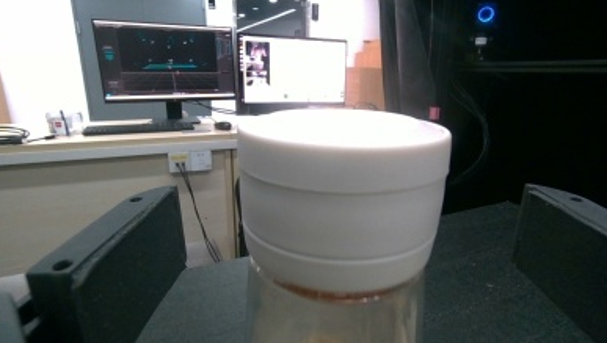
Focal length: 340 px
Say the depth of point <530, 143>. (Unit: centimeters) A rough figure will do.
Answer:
129 centimeters.
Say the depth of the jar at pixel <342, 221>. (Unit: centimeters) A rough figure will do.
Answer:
8 centimeters.
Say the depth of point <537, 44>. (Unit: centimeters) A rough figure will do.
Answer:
118 centimeters.
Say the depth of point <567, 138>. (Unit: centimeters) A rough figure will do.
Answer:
117 centimeters.
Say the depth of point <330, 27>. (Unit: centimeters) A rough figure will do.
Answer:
385 centimeters.
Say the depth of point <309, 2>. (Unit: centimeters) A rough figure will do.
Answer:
364 centimeters.
